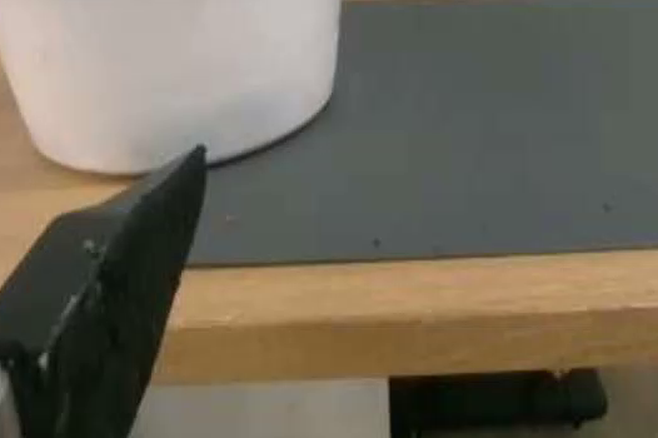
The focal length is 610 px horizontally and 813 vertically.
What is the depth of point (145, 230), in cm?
10.5
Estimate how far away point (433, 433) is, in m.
1.274
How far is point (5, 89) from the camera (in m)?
0.462
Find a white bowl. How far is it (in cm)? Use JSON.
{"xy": [164, 24], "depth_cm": 29.7}
